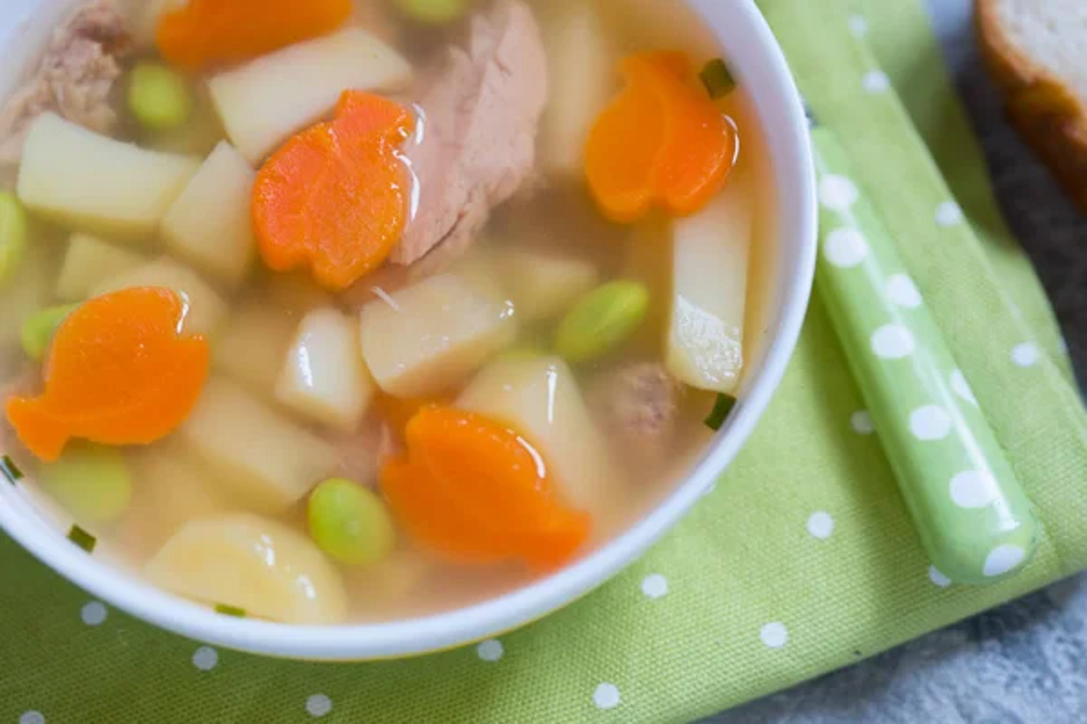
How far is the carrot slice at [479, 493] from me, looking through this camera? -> About 0.217 meters.
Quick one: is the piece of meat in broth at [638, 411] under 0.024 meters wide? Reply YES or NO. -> YES
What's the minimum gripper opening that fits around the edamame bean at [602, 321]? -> 0.008 meters
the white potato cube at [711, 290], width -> That'd be about 0.010 meters.
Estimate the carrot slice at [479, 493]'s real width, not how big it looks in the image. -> Just about 0.019 meters.
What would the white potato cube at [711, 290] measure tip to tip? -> Roughly 0.030 meters.
